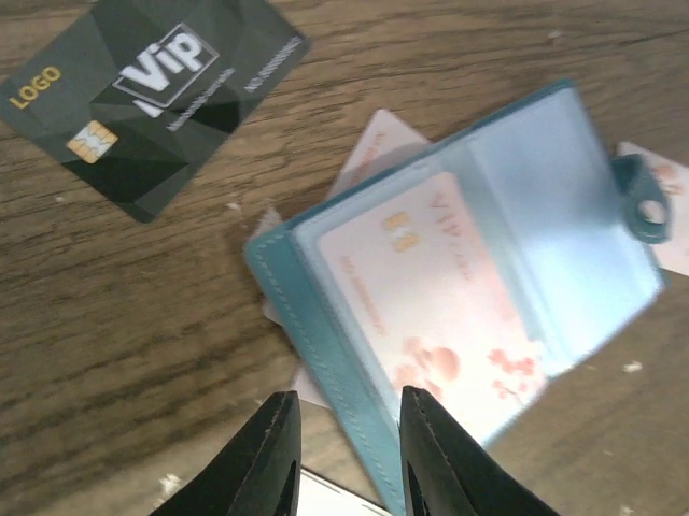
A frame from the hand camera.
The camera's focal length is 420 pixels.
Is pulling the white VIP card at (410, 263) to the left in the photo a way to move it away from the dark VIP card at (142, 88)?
No.

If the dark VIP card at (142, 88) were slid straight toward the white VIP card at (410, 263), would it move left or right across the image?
Right.

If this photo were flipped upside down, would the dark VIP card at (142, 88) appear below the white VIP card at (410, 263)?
Yes.

